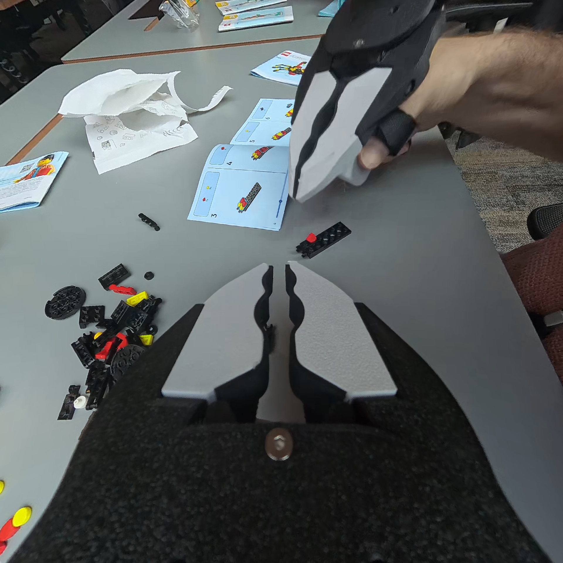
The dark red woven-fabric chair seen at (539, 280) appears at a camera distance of eighteen centimetres.
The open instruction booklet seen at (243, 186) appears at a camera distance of twenty-five centimetres.
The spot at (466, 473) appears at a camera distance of five centimetres.
